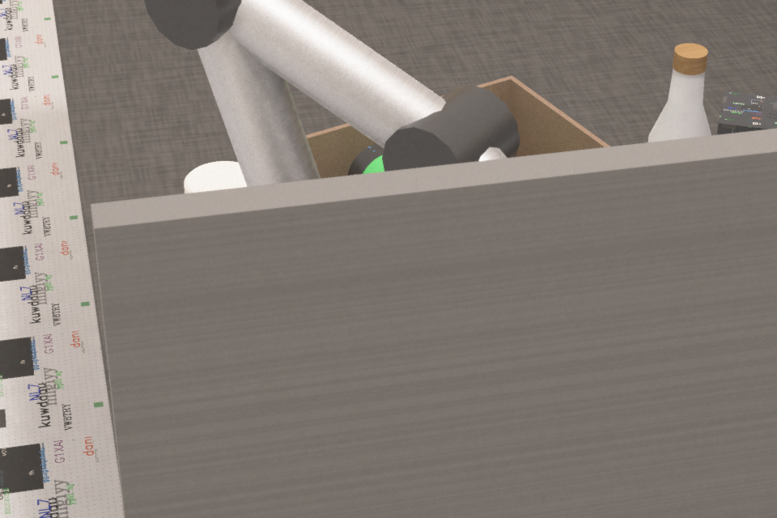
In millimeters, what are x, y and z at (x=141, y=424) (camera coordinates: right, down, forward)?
(-114, 76, 796)

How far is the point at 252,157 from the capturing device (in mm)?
1330

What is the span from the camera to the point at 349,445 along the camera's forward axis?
0.830m

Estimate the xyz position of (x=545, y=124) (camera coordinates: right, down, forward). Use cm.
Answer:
(15.6, -13.4, 171.7)

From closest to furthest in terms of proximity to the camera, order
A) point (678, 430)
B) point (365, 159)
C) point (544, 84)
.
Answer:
1. point (678, 430)
2. point (365, 159)
3. point (544, 84)

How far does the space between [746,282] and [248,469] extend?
25.4 centimetres

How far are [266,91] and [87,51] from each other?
79.8 centimetres

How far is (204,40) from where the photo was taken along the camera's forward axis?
128.1 cm

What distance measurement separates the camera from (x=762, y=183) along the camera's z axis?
797 mm

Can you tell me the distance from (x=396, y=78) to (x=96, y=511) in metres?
1.552

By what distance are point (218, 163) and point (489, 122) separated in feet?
1.122

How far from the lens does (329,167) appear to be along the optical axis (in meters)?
1.683

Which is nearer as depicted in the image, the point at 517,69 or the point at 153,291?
the point at 153,291

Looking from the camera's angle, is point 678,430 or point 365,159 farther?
point 365,159

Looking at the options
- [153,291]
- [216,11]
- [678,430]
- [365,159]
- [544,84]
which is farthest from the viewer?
[544,84]

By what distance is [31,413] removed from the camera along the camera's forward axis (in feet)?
9.431

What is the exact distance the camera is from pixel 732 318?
2.753 feet

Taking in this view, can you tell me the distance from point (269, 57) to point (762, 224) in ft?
1.850

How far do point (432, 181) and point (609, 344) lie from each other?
0.132 m

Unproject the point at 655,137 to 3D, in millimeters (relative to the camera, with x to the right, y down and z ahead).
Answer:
(247, -112, 1604)

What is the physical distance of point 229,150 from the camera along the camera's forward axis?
1866 mm

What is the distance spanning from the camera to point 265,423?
31.96 inches

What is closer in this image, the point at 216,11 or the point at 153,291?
the point at 153,291
